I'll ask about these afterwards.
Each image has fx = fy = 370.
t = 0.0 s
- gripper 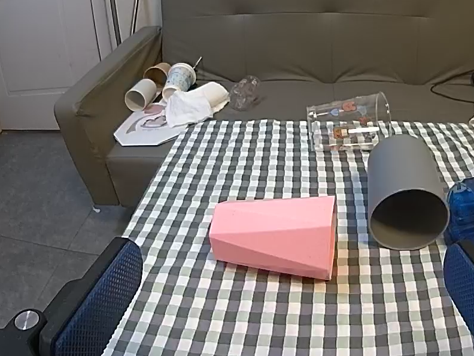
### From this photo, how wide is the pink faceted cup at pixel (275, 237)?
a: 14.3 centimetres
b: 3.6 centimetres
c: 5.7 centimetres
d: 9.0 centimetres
c

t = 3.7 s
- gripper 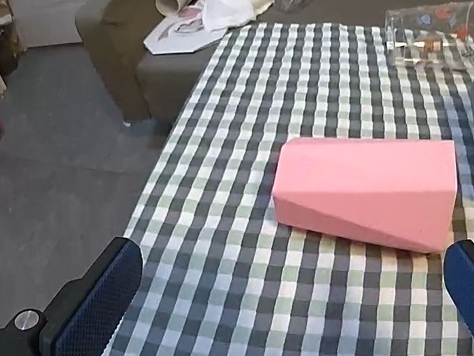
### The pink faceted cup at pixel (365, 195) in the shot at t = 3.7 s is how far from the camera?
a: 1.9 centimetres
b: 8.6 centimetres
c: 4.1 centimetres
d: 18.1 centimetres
d

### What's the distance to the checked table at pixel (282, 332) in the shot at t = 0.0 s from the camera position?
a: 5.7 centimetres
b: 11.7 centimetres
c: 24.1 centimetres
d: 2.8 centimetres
c

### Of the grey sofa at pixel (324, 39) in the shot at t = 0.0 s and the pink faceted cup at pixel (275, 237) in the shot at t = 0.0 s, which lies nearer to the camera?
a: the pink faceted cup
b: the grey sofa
a

